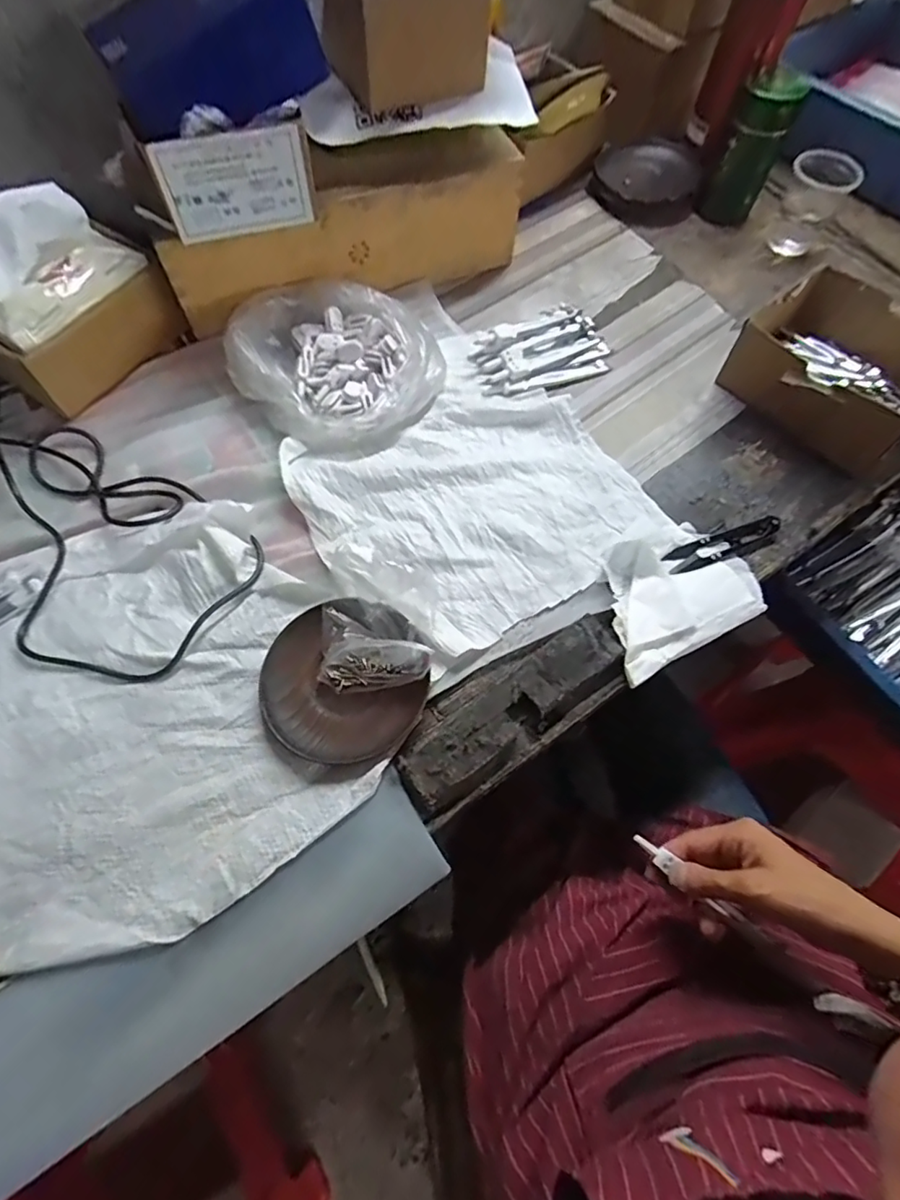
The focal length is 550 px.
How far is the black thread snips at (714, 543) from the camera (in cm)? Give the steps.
Edges: (662, 561), (780, 525)
Real span ≈ 10.2 cm
Apparent span = √((780 - 662)² + (561 - 525)²) = 123 px
Depth = focal length · real span / apparent span = 550 · 10.2 / 123 = 45.6 cm
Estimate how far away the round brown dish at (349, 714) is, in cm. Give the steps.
Edges: (281, 632), (395, 752)
Real span ≈ 11.7 cm
Apparent span = √((395 - 281)² + (752 - 632)²) = 166 px
Depth = focal length · real span / apparent span = 550 · 11.7 / 166 = 38.8 cm
